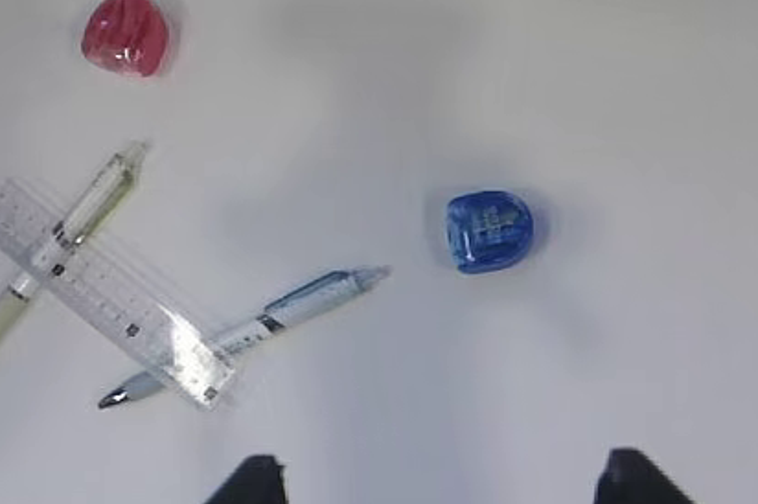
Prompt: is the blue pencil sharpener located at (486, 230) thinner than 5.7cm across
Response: Yep.

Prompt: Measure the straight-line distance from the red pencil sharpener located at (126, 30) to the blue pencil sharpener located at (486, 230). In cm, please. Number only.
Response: 21.3

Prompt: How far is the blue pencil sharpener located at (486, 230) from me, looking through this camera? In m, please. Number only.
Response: 0.421

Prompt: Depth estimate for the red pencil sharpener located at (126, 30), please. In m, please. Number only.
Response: 0.461

